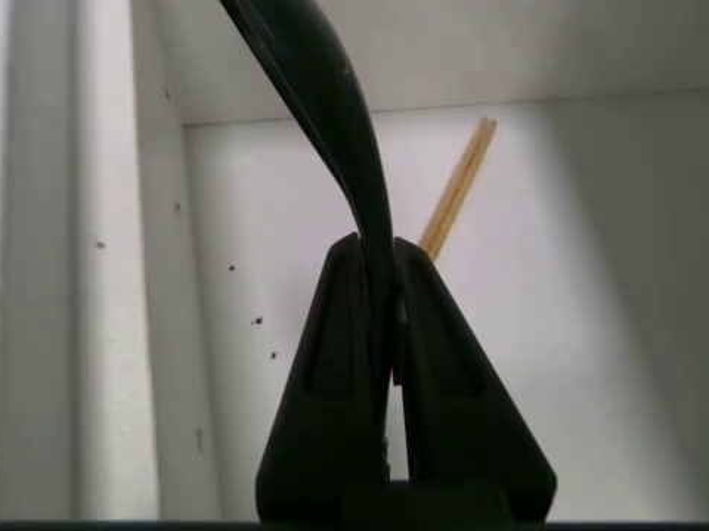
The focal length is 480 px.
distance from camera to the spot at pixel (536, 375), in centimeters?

Looks like 27.5 centimeters.

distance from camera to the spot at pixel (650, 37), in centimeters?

Looks like 30.3 centimeters.

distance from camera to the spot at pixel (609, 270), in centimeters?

Looks like 30.0 centimeters.

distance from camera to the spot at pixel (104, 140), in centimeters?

Looks like 15.0 centimeters.

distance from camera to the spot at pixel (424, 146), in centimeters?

Looks like 31.8 centimeters.

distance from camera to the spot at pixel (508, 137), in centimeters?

Looks like 32.7 centimeters.

